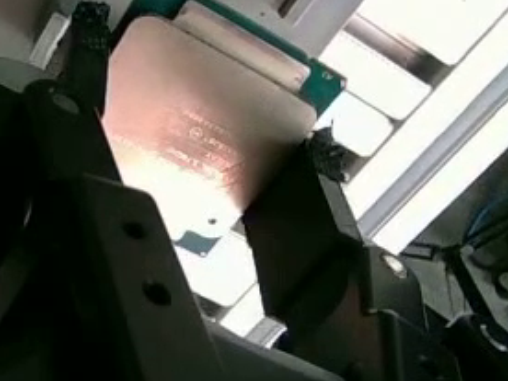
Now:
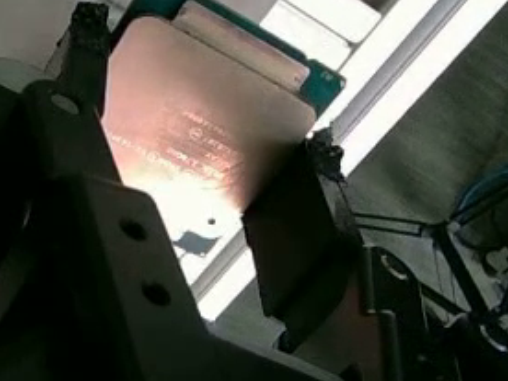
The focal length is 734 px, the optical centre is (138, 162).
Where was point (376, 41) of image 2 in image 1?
[422, 117]
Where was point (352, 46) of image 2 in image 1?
[394, 124]
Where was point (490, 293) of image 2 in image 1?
[503, 315]
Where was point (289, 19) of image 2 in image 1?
hidden
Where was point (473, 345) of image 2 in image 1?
on the gripper
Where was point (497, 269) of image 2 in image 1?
out of view
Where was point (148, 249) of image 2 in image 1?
on the gripper
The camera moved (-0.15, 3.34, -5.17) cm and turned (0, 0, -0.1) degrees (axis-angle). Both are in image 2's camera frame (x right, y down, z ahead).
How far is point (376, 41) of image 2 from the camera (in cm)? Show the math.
Same point in image 1: (422, 117)
Lens distortion: small
With the camera's turn undone = (422, 117) rotated by (0, 0, 0.1) degrees = (422, 117)
Disparity in y = 117 - 41 = 76 px
Pixels from centre = 117 - 162 = -45 px
Depth = (focal length * move down - pixels from centre * move ahead) / disparity = (734 * 3.34 - (-45) * (-5.17)) / 76 = (2451.56 - 232.65) / 76 = 2218.91 / 76 = 29.2 cm
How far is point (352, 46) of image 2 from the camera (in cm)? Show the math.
Same point in image 1: (394, 124)
Lens distortion: small
With the camera's turn undone = (394, 124) rotated by (0, 0, 0.1) degrees = (394, 124)
Disparity in y = 124 - 46 = 78 px
Pixels from centre = 124 - 162 = -38 px
Depth = (focal length * move down - pixels from centre * move ahead) / disparity = (734 * 3.34 - (-38) * (-5.17)) / 78 = (2451.56 - 196.46) / 78 = 2255.1 / 78 = 28.9 cm
